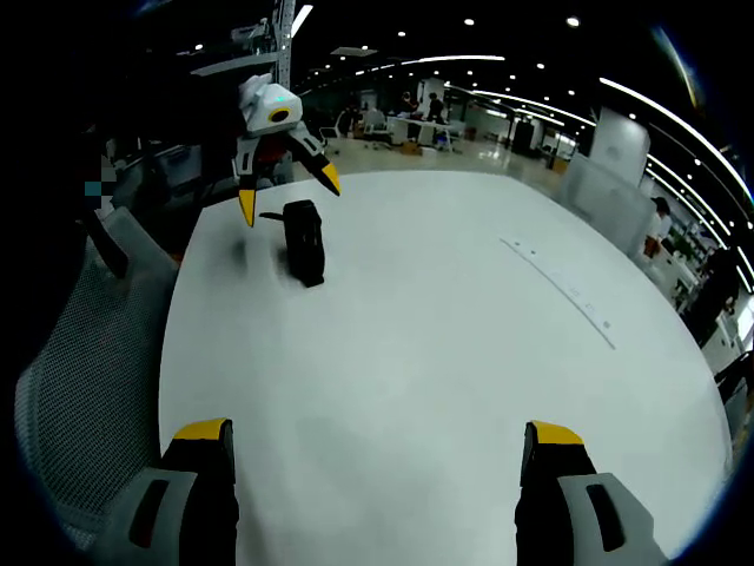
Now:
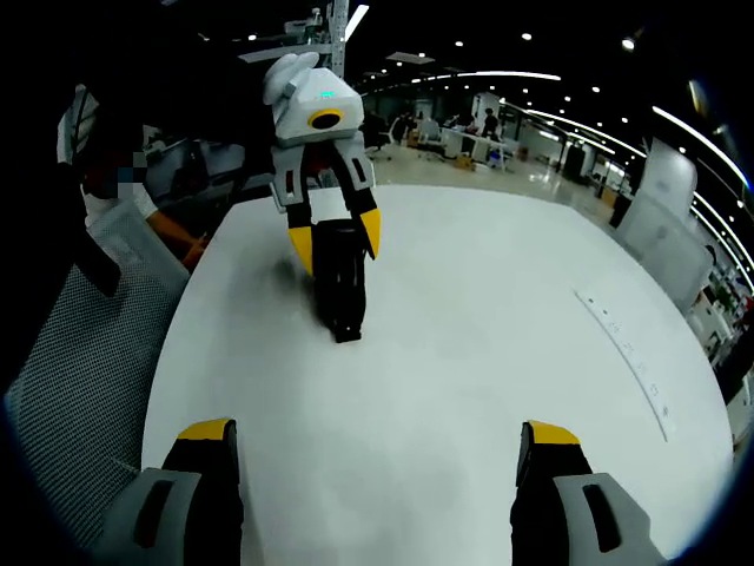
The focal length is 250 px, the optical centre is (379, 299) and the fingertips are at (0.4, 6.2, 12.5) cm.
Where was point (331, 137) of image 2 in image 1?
[285, 128]
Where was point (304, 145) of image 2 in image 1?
[261, 135]
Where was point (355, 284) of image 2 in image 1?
[315, 244]
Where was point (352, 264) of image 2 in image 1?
[313, 228]
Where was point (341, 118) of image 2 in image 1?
[289, 114]
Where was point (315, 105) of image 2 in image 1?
[273, 106]
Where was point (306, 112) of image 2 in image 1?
[267, 111]
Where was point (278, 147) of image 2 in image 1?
[244, 138]
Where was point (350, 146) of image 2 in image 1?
[301, 131]
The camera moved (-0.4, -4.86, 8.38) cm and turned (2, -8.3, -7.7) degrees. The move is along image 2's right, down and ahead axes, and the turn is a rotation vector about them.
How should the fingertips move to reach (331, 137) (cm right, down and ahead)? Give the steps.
Match in image 1: (285, 128)
Lens distortion: too large to triangulate
Depth by eye ≈ 19.0 cm
Right of the camera ≈ -4.4 cm
Down from the camera ≈ -14.8 cm
From the fingertips = (right, down, depth) - fingertips = (-4.4, -14.8, 19.0) - (0.4, 6.2, 12.5) = (-4.8, -21.0, 6.5) cm
Between the fingers? no
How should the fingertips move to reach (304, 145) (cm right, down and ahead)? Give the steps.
Match in image 1: (261, 135)
Lens distortion: too large to triangulate
Depth by eye ≈ 19.2 cm
Right of the camera ≈ -7.0 cm
Down from the camera ≈ -14.3 cm
From the fingertips = (right, down, depth) - fingertips = (-7.0, -14.3, 19.2) - (0.4, 6.2, 12.5) = (-7.4, -20.5, 6.7) cm
Between the fingers? no
